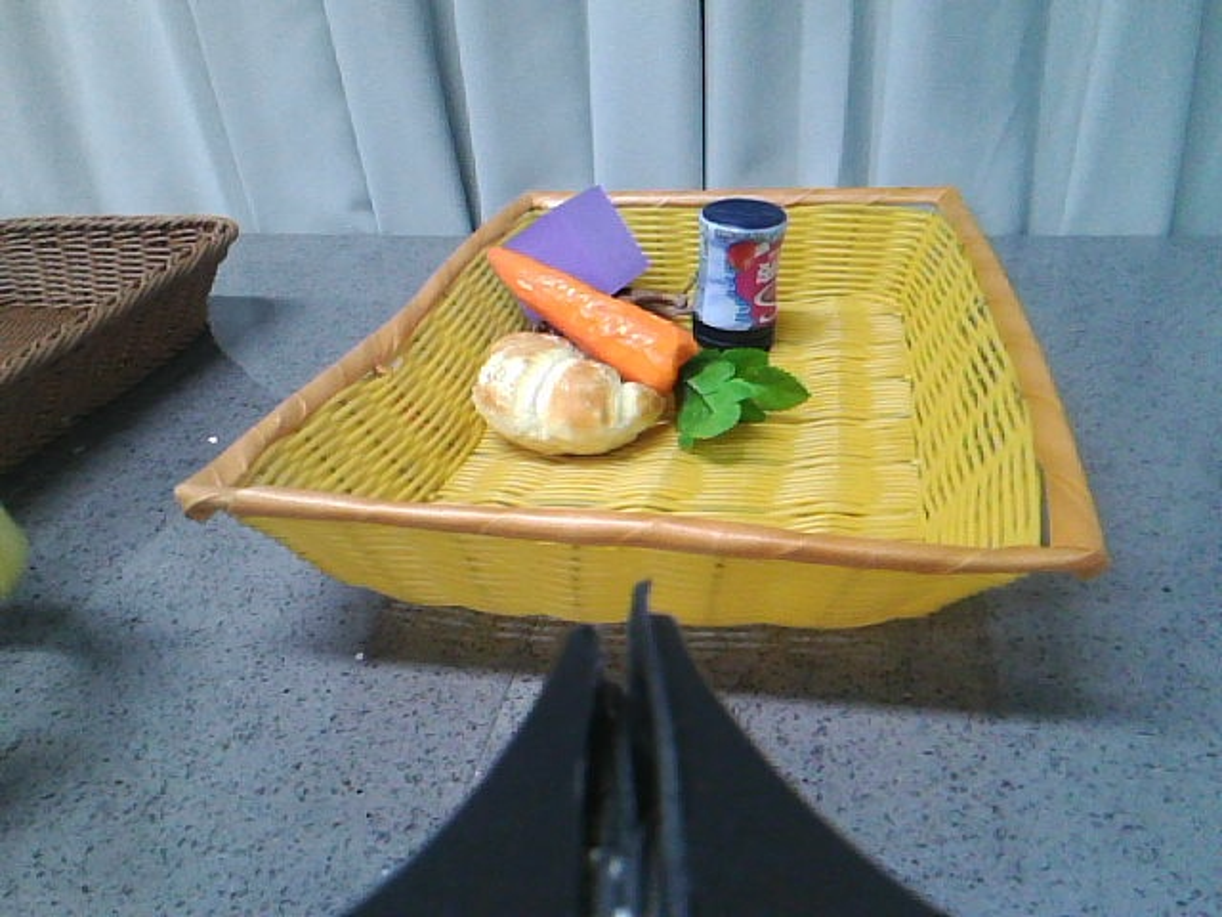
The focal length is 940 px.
which one is more distant the yellow basket @ (923, 486) or the brown basket @ (65, 358) The brown basket
Can you tell how far the carrot is from the camera? [cm] About 47.5 cm
The bread roll: how wide? [cm] About 4.9 cm
How long is the bread roll? [cm] About 7.7 cm
